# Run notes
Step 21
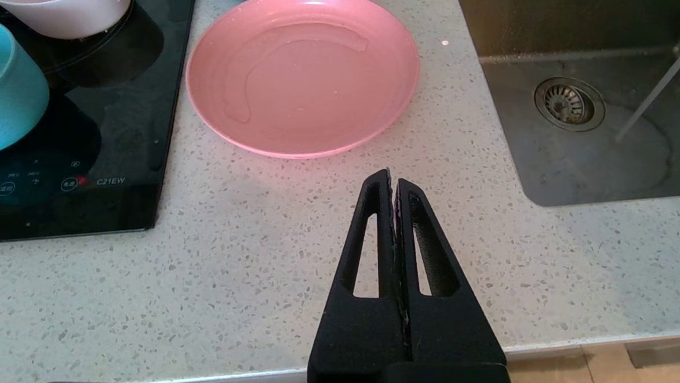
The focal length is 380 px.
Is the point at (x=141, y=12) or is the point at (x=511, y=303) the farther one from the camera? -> the point at (x=141, y=12)
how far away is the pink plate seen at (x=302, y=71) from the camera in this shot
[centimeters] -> approximately 37.1 cm
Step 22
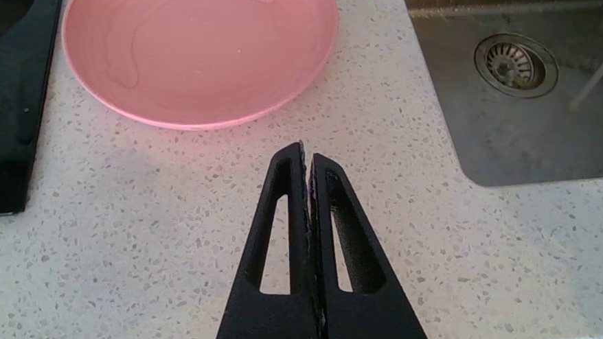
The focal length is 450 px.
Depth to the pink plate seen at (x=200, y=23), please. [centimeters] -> approximately 36.5 cm
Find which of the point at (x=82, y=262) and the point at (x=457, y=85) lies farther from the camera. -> the point at (x=457, y=85)
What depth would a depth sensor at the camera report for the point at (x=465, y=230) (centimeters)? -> approximately 29.4 cm
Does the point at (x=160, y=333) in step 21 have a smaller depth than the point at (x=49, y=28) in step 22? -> yes
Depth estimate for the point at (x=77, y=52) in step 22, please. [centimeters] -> approximately 31.3 cm
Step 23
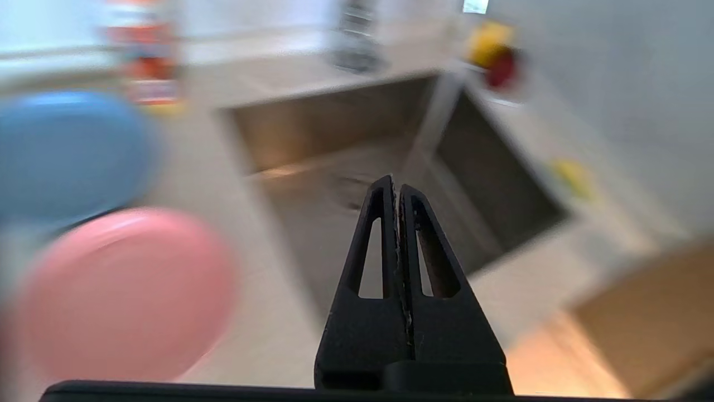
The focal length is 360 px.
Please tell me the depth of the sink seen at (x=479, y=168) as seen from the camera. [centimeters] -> approximately 83.3 cm
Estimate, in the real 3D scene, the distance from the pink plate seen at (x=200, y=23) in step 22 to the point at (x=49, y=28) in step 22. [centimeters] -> approximately 12.3 cm
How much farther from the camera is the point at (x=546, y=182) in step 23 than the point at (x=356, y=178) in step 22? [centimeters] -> 39.4 cm
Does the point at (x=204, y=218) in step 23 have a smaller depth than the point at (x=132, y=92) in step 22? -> no
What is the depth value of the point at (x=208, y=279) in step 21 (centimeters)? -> approximately 27.4 cm
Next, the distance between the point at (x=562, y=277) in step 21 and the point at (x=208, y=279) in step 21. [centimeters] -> approximately 25.6 cm
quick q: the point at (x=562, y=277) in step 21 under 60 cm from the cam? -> yes
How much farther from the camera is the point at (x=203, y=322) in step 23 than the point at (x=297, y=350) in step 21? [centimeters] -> 15.8 cm
